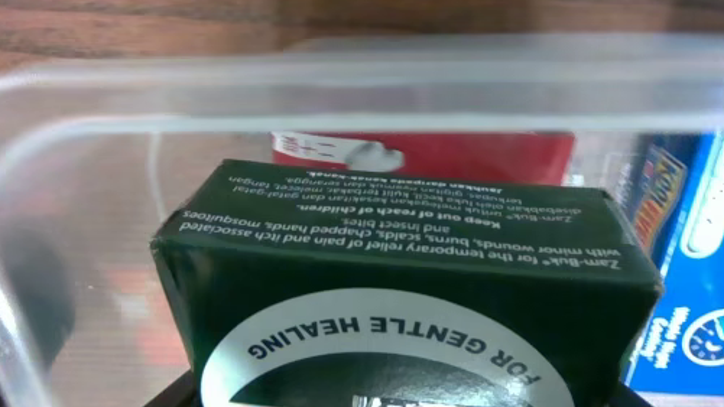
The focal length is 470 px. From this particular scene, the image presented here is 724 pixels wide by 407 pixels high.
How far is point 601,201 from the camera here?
7.3 centimetres

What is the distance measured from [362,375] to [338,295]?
1.4cm

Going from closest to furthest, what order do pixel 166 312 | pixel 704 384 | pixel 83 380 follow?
pixel 704 384
pixel 166 312
pixel 83 380

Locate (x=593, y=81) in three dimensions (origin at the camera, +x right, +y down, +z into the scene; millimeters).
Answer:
(66, -35, 130)

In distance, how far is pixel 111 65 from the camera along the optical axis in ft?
0.478

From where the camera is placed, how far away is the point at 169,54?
0.466ft

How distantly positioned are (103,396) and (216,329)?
0.193 metres

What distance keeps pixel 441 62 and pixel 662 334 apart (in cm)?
10.1

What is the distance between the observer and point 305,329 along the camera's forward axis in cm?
6.4

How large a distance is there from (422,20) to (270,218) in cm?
8.8

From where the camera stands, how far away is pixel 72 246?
0.179 meters

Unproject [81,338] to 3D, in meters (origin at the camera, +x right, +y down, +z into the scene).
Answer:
(-0.118, 0.057, 0.201)

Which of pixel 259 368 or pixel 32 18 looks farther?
pixel 32 18

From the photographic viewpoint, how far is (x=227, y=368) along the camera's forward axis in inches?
2.71

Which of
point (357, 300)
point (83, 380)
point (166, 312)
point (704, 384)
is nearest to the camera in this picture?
point (357, 300)

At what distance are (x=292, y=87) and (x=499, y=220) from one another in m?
0.093

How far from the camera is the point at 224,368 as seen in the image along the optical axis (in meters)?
0.069

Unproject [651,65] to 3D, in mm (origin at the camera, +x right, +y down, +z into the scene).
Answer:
(80, -38, 127)

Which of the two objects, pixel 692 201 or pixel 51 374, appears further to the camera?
pixel 51 374

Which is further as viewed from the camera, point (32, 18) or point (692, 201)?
point (32, 18)

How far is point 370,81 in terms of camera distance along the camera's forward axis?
0.452 feet

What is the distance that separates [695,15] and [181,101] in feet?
0.488

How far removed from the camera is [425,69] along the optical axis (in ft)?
0.441
